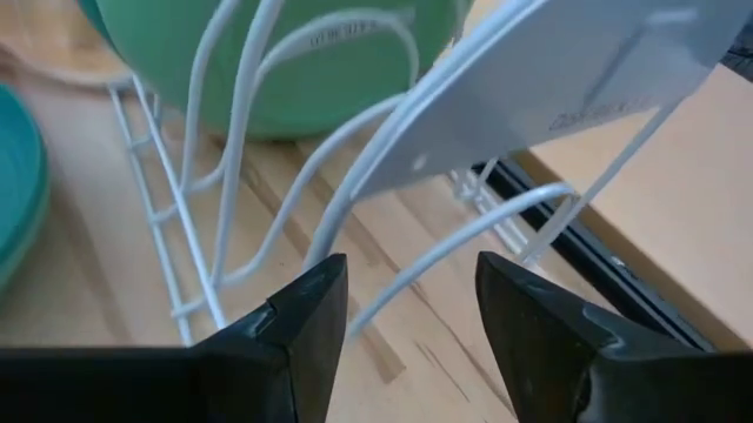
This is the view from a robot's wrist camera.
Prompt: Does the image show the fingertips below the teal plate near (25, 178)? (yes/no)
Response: Yes.

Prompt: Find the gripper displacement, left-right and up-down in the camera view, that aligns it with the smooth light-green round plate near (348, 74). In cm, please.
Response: Left by 3.0 cm, up by 5.0 cm.

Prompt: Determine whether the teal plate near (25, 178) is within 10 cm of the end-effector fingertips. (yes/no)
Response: No.

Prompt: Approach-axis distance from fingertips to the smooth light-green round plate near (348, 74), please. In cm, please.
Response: 19.6 cm.

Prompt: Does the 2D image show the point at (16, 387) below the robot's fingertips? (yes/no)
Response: Yes.

